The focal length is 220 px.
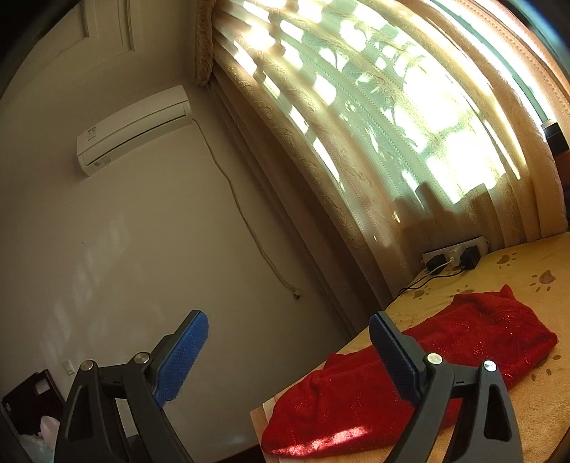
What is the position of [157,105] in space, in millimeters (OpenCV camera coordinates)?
(-812, -909, 957)

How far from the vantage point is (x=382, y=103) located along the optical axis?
45.5 centimetres

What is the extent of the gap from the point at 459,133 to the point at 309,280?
944 millimetres

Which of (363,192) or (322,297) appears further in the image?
(322,297)

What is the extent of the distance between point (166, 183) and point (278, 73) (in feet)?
2.68

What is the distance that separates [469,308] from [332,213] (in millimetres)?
621

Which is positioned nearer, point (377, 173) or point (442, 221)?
point (442, 221)

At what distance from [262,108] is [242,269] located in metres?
0.78

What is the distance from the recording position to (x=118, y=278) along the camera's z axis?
34.83 inches

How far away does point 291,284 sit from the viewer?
3.621ft

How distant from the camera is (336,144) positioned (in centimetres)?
66.4

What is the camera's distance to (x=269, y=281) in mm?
1082

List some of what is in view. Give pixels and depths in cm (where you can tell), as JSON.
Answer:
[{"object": "red sparkly garment", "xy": [368, 395], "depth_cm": 26.7}, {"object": "air conditioner", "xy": [134, 128], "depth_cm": 94.0}, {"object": "yellow paw-print bed cover", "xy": [527, 270]}]

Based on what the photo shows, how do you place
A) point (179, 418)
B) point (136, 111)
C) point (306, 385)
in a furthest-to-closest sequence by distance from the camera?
point (136, 111) → point (179, 418) → point (306, 385)

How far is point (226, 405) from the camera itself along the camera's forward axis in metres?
0.87

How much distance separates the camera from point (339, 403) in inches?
11.04

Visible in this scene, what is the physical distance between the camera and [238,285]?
3.399 ft

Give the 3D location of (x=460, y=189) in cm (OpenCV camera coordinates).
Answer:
(44.8, -16.3, 42.6)
